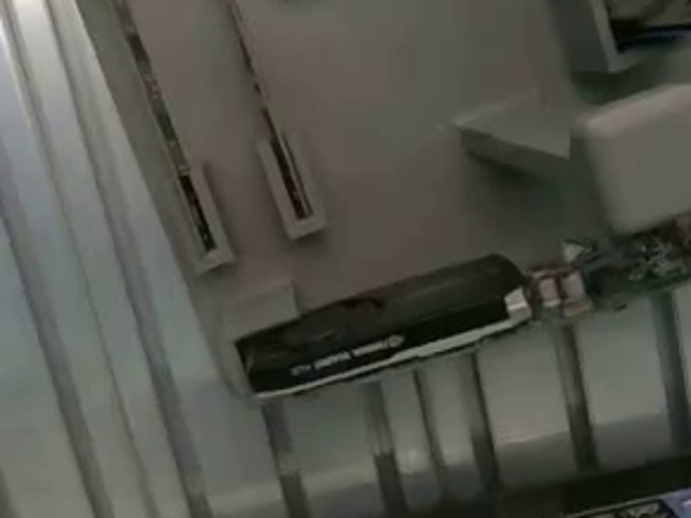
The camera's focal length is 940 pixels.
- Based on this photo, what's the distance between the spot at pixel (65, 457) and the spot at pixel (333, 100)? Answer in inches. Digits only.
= 7.1
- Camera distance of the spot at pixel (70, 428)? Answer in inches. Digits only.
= 14.6
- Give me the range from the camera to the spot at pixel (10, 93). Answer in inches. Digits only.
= 13.5
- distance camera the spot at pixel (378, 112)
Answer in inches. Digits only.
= 13.7
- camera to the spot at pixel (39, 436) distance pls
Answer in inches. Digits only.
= 14.5
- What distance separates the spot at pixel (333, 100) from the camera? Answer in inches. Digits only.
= 13.6
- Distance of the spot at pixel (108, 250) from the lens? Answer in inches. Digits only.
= 14.1
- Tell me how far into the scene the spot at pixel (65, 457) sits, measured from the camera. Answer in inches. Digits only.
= 14.7
